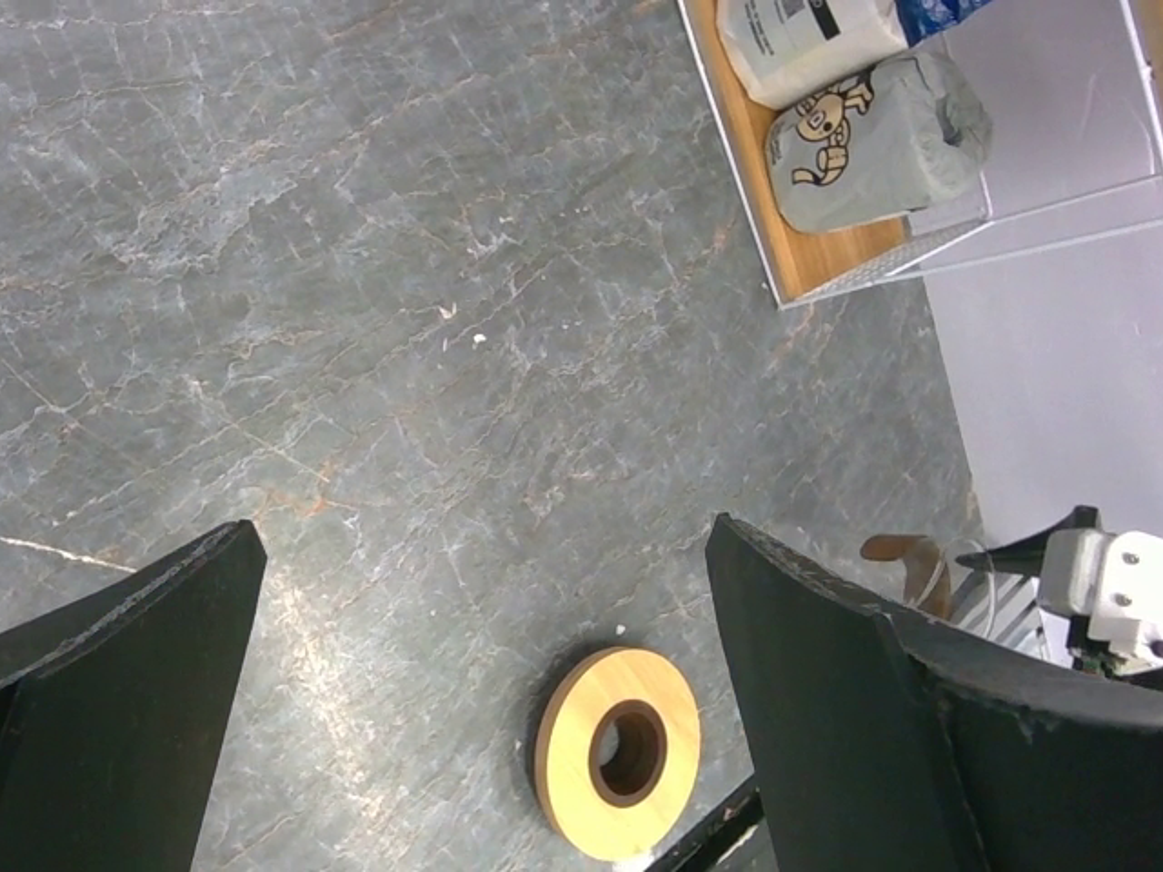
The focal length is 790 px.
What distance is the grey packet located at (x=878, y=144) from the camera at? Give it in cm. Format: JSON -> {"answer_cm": 51.9}
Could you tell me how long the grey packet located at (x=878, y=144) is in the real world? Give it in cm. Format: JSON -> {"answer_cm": 14.9}
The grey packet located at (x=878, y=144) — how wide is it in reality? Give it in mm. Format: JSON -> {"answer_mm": 95}
